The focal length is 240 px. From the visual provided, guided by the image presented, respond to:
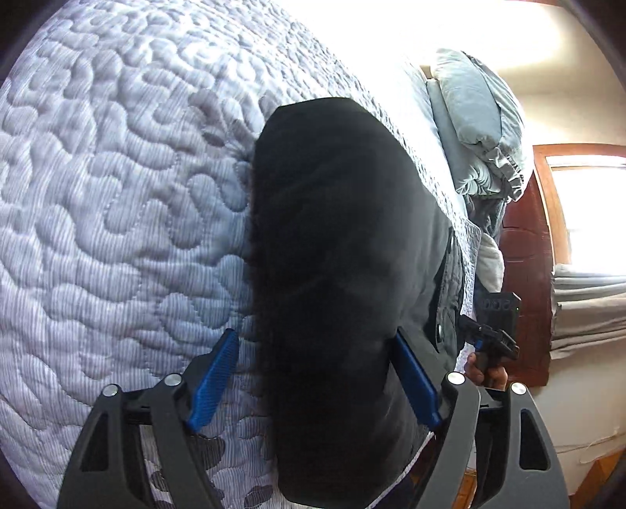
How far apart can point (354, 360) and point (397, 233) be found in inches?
2.40

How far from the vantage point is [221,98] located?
0.120m

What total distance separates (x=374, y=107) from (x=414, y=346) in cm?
40.7

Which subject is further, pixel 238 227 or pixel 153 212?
pixel 238 227

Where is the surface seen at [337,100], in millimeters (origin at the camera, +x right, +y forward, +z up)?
(15, 119, 99)

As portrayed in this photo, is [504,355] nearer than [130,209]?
No

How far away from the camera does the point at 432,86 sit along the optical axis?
2.585ft

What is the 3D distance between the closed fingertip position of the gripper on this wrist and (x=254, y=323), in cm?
3.3

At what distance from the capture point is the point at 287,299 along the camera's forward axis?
0.366 feet

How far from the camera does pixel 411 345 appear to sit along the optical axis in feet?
0.313

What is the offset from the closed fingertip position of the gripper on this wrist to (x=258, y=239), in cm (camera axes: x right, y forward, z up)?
(-3.2, 0.8, 5.1)

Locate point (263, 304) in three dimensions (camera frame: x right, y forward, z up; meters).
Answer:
(-0.029, 0.138, -0.022)

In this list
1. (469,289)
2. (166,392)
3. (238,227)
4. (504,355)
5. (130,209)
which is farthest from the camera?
(469,289)

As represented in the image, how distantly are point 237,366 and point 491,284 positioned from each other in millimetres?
1215

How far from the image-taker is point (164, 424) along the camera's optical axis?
0.160 ft

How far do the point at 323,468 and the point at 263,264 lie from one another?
0.410 ft

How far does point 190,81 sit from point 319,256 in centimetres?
13.7

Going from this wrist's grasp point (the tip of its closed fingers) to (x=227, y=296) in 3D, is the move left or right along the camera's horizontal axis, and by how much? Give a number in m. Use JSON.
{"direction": "left", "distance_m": 0.044}

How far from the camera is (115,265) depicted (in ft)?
0.251

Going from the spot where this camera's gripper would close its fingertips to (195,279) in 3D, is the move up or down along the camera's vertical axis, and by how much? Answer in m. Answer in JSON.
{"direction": "up", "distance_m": 0.028}

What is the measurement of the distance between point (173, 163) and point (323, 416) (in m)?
0.146

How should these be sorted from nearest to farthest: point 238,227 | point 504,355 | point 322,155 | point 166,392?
1. point 166,392
2. point 322,155
3. point 238,227
4. point 504,355

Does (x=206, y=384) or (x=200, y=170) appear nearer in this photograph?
(x=206, y=384)

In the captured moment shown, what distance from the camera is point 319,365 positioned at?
0.332 feet

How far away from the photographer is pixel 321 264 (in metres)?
0.103

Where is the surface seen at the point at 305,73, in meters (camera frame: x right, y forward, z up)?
(-0.008, 0.198, 0.208)

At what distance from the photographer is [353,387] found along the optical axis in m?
0.098
